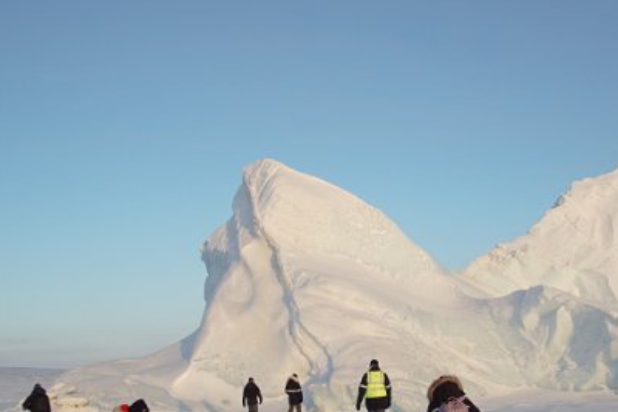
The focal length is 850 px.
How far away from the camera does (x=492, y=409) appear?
789 inches

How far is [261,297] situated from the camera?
27.5m

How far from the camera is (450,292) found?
92.6ft

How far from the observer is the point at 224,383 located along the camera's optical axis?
1003 inches

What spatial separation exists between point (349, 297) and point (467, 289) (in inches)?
223

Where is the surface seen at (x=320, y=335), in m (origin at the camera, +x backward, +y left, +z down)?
(-23.76, -0.35, 3.65)

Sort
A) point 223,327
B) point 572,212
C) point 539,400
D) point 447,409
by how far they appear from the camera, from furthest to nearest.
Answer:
1. point 572,212
2. point 223,327
3. point 539,400
4. point 447,409

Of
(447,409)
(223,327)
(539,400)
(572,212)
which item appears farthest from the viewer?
(572,212)

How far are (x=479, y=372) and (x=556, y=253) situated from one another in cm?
876

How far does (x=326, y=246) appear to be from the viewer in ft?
92.1

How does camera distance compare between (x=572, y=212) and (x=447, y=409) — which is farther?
(x=572, y=212)

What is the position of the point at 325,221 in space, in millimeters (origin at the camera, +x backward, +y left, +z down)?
(-28222, -565, 533)

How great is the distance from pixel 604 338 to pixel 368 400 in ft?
36.2

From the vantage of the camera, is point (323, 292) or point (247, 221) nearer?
point (323, 292)

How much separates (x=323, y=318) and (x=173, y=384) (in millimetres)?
4755

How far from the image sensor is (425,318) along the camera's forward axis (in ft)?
84.5

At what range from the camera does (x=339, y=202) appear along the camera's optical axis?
2879 cm

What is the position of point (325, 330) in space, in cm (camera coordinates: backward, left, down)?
(-2379, -48, 353)

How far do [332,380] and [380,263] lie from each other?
23.3ft

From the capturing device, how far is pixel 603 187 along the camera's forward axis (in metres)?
32.3

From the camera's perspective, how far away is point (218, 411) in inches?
943

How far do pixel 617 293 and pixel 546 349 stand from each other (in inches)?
277
